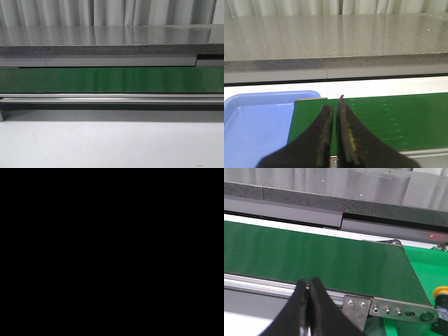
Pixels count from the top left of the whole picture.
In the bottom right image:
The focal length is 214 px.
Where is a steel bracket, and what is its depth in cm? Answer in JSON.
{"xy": [395, 311], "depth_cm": 27.0}
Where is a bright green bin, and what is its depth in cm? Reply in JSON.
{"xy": [426, 281], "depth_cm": 42.7}
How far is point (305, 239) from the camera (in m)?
0.386
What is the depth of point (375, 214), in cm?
55.1
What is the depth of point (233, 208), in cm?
61.4
